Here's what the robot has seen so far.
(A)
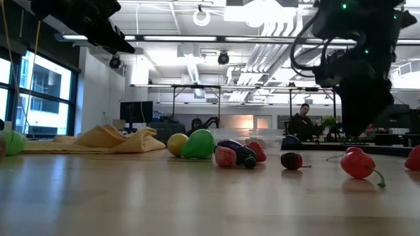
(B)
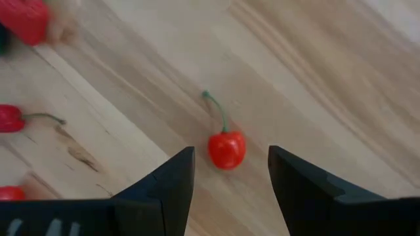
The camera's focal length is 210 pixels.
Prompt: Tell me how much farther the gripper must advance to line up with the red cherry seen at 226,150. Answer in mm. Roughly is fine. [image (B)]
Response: 23 mm

